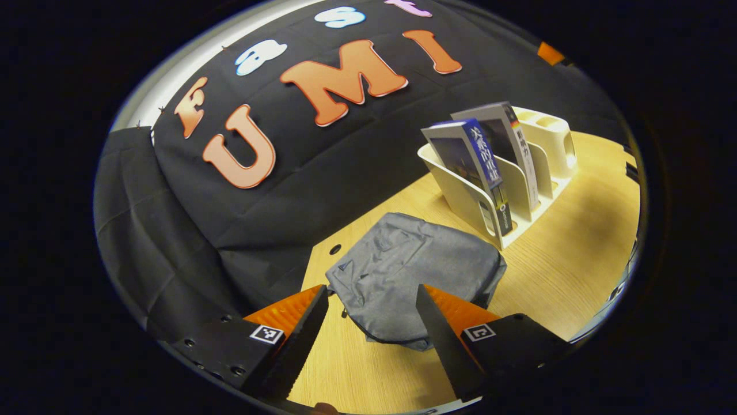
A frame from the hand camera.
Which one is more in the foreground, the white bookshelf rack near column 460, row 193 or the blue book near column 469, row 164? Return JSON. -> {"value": "blue book"}
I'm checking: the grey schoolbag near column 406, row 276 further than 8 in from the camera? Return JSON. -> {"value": true}
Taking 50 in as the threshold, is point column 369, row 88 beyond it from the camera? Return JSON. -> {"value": false}
